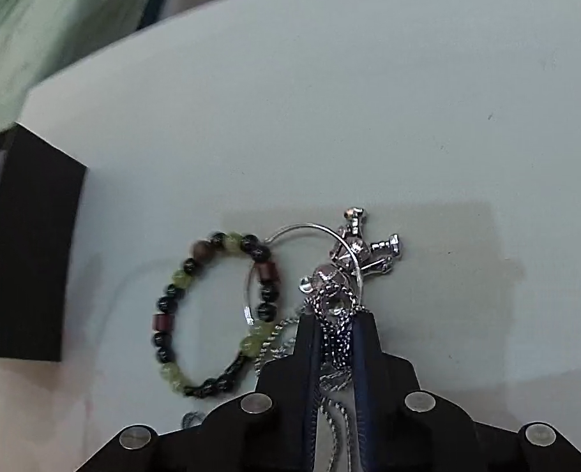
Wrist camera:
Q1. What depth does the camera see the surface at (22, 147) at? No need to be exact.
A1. I'd estimate 0.17 metres.

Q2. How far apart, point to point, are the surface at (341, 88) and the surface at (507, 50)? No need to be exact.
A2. Estimated: 0.08 metres.

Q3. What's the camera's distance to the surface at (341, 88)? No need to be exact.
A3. 0.17 metres, roughly.

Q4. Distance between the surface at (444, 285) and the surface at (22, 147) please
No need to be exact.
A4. Estimated: 0.21 metres.

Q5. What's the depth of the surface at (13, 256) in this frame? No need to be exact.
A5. 0.16 metres.

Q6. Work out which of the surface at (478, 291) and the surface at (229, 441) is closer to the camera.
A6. Pretty sure it's the surface at (229, 441).

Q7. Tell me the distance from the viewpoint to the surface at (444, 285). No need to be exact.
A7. Maybe 0.13 metres.

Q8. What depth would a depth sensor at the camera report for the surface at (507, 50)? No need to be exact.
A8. About 0.14 metres from the camera.

